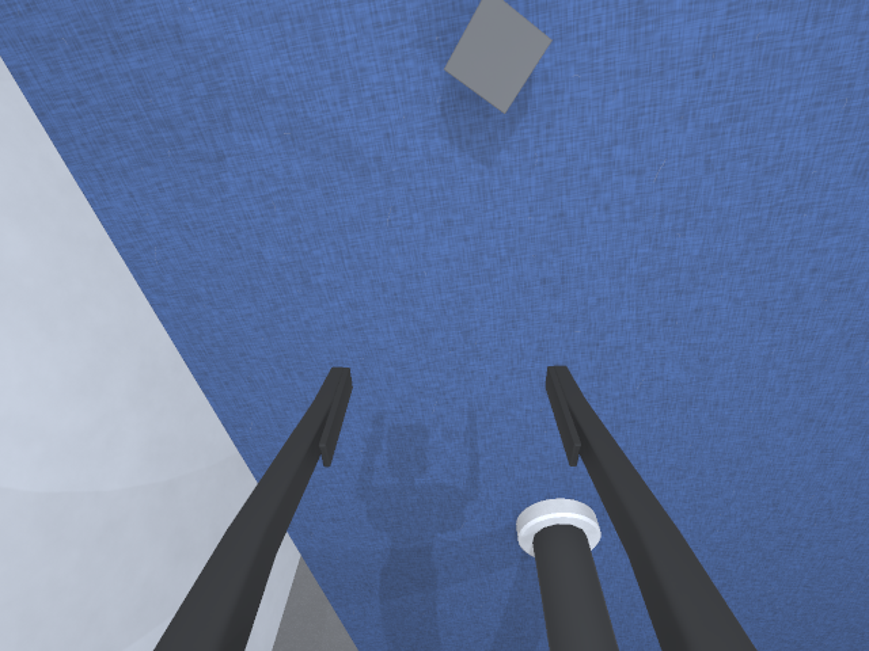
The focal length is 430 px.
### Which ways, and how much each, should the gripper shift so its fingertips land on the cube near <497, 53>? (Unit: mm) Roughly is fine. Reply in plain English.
To get to the cube near <497, 53>: 24 millimetres to the right, 104 millimetres up and 133 millimetres forward.

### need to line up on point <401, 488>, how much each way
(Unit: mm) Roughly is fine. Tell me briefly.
Approximately 45 millimetres to the left and 296 millimetres down.

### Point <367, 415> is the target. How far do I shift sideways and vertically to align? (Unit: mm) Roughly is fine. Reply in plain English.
Needs 73 millimetres to the left and 188 millimetres down to point at point <367, 415>.

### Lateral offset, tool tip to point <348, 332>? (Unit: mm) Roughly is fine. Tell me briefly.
Probably 81 millimetres to the left.

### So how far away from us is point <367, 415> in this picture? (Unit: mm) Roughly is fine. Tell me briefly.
It's roughly 411 millimetres from the lens.

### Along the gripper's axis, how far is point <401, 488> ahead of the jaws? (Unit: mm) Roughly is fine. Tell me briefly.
179 millimetres more.

